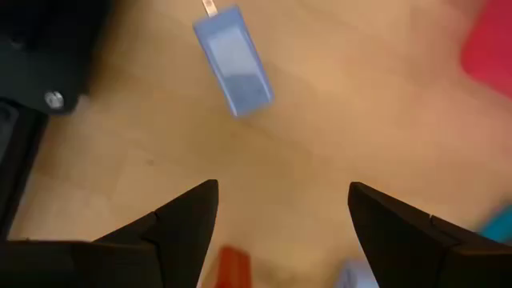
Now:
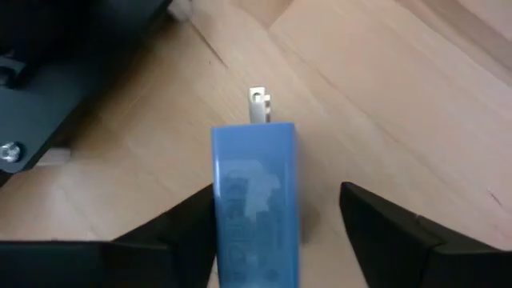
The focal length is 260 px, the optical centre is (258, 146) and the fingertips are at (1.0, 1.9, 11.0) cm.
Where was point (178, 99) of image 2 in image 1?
[161, 26]
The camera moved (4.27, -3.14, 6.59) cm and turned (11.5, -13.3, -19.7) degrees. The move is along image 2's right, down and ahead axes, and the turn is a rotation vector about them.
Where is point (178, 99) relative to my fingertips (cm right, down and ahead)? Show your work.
Match in image 1: (161, 26)
Lens distortion: small
Corrected for the turn = (161, 26) rotated by (-11.5, 13.3, 19.7) degrees = (261, 75)
Shift in x = 261 − 178 = 83 px
Pixels from centre = 261 − 258 = 3 px
Depth = (focal length × move right − pixels from centre × move ahead) ÷ shift = (260 × 4.27 − 3 × 6.59) ÷ 83 = (1110.2 − 19.77) ÷ 83 = 1090.43 ÷ 83 = 13.1 cm
Right of the camera = (x − centre x) × depth ÷ focal length = (178 − 258) × 13.1 ÷ 260 = -4.0 cm
Down from the camera = (y − centre y) × depth ÷ focal length = (99 − 146) × 13.1 ÷ 260 = -2.4 cm
Offset = (right, down, depth) − fingertips = (-4.0, -2.4, 13.1) − (1.0, 1.9, 11.0) = (-5.0, -4.3, 2.1) cm
Between the fingers? no
